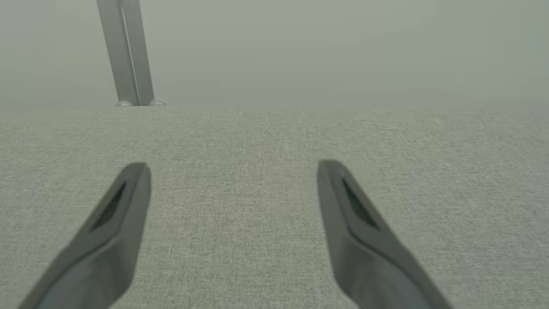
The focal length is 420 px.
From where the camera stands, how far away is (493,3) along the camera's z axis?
71.6 cm

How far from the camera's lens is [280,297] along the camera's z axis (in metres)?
0.238

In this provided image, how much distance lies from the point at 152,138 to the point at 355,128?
193 mm

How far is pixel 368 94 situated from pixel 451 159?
439 millimetres

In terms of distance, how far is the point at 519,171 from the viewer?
0.354 m

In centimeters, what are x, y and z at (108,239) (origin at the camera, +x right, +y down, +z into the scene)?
(-3.3, 1.7, 8.0)

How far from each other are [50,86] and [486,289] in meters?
0.779

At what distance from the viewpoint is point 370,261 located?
8.2 cm

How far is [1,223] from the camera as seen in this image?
0.912 ft

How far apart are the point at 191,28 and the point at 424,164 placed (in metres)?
0.502

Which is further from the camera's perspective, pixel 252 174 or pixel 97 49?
pixel 97 49

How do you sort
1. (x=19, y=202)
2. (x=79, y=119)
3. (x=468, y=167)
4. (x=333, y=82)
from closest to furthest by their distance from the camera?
(x=19, y=202), (x=468, y=167), (x=79, y=119), (x=333, y=82)

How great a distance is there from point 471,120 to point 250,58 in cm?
41.6

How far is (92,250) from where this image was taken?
7.7cm

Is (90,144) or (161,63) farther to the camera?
(161,63)

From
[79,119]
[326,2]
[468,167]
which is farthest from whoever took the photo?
[326,2]

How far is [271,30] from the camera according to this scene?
2.374ft

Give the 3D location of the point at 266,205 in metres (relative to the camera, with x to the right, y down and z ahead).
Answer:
(-0.006, 0.037, 0.303)

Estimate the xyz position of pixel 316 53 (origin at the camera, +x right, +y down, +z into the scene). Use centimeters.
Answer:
(7.2, -17.7, 74.8)

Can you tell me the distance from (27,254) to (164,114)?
21.8 cm

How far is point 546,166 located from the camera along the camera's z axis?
363 mm

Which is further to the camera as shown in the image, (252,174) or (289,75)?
(289,75)

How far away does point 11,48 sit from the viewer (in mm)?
719
